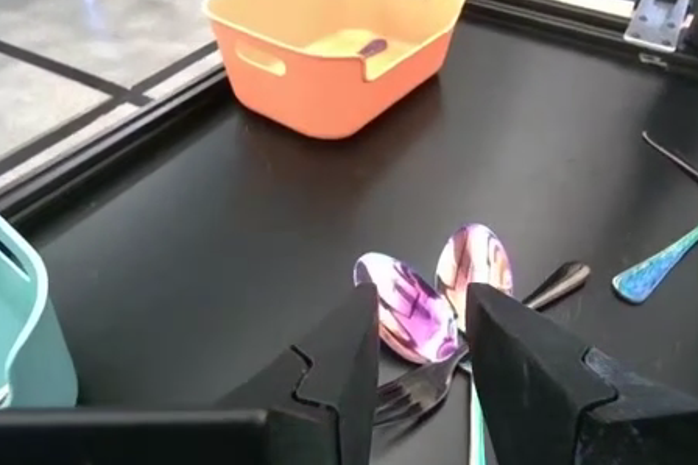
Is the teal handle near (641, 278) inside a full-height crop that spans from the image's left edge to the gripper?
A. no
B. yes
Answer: A.
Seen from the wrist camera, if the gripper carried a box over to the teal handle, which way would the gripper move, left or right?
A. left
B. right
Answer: B.
